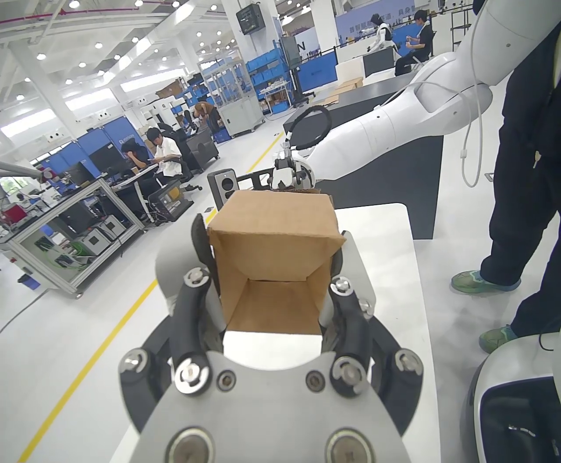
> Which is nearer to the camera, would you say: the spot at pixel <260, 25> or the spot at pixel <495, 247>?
The spot at pixel <495, 247>.
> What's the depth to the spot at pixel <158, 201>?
275.2 cm.
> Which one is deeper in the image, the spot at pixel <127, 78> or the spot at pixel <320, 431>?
The spot at pixel <127, 78>.
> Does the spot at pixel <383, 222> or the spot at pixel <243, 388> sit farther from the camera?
The spot at pixel <383, 222>.
